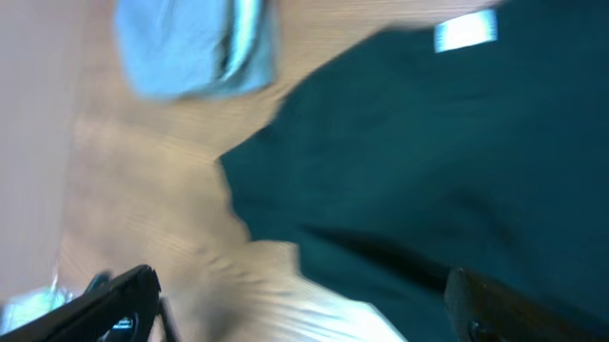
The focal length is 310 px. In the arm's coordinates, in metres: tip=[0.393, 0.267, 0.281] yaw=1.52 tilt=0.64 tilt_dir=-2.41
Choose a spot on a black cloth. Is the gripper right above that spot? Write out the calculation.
Black cloth: pixel (423, 166)
Going straight down, the gripper lands at: (419, 203)
Error right in the image ≈ 0.004 m
Error up in the image ≈ 0.041 m
Image right, in the arm's axes = (cos(yaw), sin(yaw)) = (cos(1.52), sin(1.52)) = (0.051, 0.999)
Image up, in the arm's axes = (-sin(yaw), cos(yaw)) = (-0.999, 0.051)
Move = error right × image right + error up × image up = 0.004 × (0.051, 0.999) + 0.041 × (-0.999, 0.051) = (-0.041, 0.006) m
Target = tip + move = (0.393, 0.267) + (-0.041, 0.006) = (0.352, 0.273) m
Length of the move = √((-0.041)² + 0.006²) = 0.041 m
Lined up (within 0.02 m)? 0.041 ≥ 0.02, so no
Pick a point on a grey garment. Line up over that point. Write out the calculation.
Grey garment: pixel (197, 44)
Going straight down, the gripper lands at: (419, 203)
Error right in the image ≈ -0.278 m
Error up in the image ≈ 0.207 m
Image right, in the arm's axes = (cos(yaw), sin(yaw)) = (cos(1.52), sin(1.52)) = (0.051, 0.999)
Image up, in the arm's axes = (-sin(yaw), cos(yaw)) = (-0.999, 0.051)
Move = error right × image right + error up × image up = -0.278 × (0.051, 0.999) + 0.207 × (-0.999, 0.051) = (-0.221, -0.267) m
Target = tip + move = (0.393, 0.267) + (-0.221, -0.267) = (0.172, 0.000) m
Length of the move = √((-0.221)² + (-0.267)²) = 0.347 m
Lined up to begin with (within 0.02 m)? 0.347 ≥ 0.02, so no
